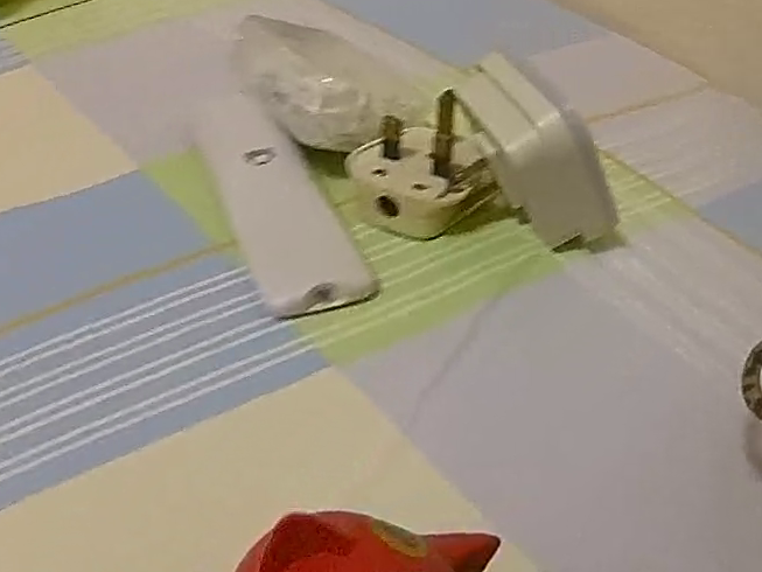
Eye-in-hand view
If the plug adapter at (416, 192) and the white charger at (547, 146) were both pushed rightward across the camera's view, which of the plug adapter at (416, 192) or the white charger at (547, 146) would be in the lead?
The white charger
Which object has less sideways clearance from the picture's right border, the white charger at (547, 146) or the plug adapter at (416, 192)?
The white charger
